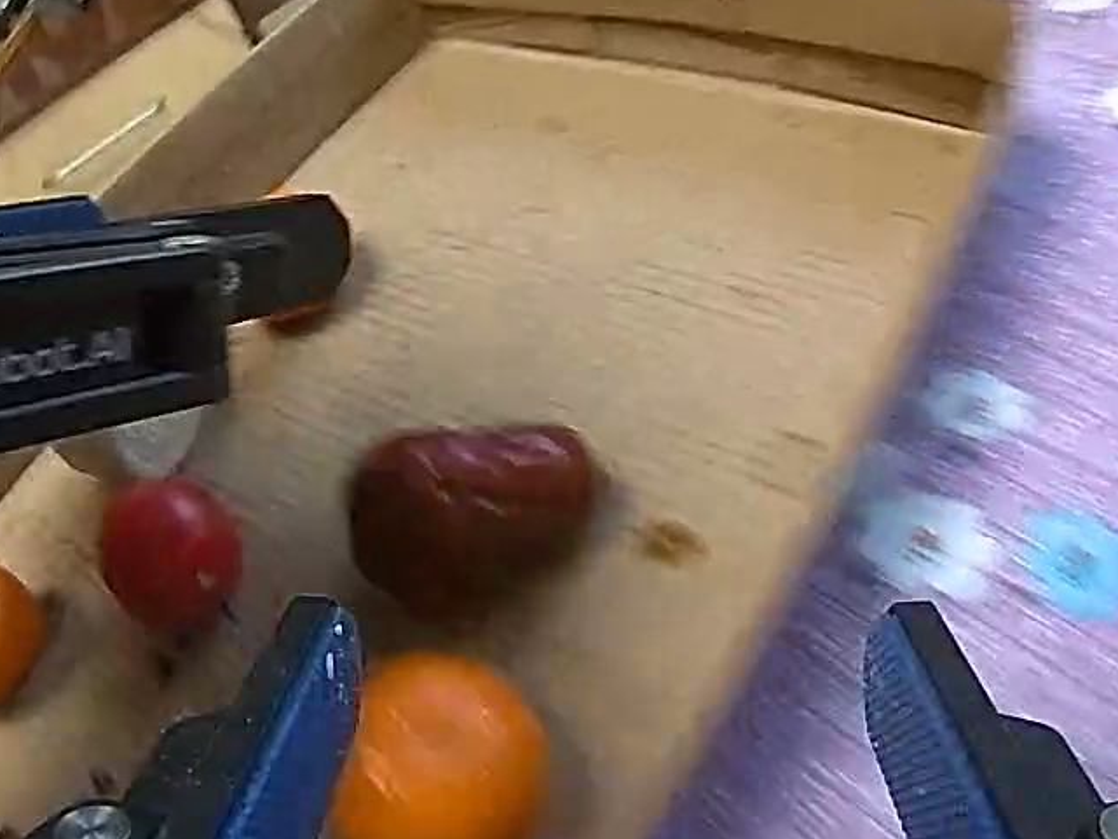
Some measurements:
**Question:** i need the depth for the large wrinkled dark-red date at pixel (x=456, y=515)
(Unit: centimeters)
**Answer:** 18.5 centimeters.

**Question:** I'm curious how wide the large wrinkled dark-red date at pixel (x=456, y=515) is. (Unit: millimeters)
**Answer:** 43 millimeters.

